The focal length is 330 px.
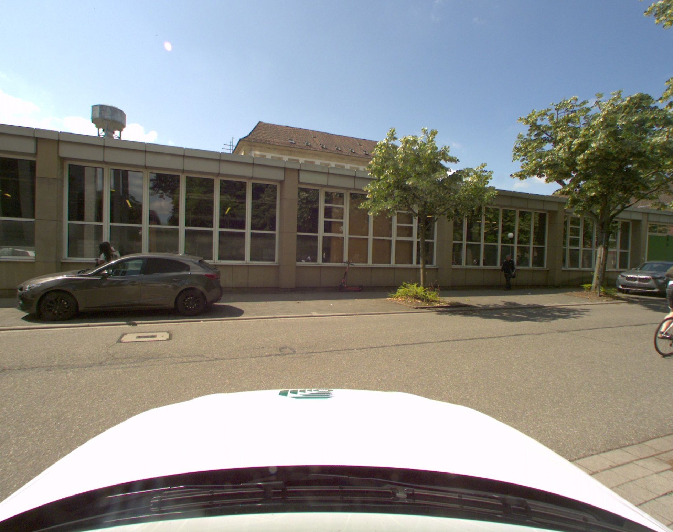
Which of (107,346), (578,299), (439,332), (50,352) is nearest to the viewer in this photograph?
(50,352)

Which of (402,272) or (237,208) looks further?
(237,208)

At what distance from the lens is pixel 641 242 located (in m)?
22.6

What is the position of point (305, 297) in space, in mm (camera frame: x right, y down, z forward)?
(-1135, 1090, 11675)

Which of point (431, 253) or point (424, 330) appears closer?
point (424, 330)

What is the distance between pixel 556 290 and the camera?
18.1 m

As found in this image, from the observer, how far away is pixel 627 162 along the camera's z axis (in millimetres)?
13128

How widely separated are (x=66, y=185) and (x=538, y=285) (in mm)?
21749

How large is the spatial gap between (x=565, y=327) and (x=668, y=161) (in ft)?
21.8

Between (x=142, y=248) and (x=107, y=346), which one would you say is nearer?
(x=107, y=346)

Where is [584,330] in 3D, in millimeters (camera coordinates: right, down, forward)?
(5552, 1451, 8256)

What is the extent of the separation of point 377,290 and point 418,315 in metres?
4.66

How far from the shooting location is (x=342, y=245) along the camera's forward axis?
46.5ft

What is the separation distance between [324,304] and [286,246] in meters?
3.19

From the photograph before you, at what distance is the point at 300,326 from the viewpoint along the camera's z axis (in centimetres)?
721

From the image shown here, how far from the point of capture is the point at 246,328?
686 centimetres

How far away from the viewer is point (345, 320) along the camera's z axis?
27.5 ft

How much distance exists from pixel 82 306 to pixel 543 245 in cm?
2159

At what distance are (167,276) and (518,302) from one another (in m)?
11.9

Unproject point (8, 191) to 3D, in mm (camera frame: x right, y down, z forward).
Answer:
(-23071, -5149, 20994)

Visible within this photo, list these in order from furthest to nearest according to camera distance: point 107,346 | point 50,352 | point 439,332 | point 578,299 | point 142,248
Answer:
point 578,299, point 142,248, point 439,332, point 107,346, point 50,352

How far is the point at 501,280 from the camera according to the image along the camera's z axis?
17.9m

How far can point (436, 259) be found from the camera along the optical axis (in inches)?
636
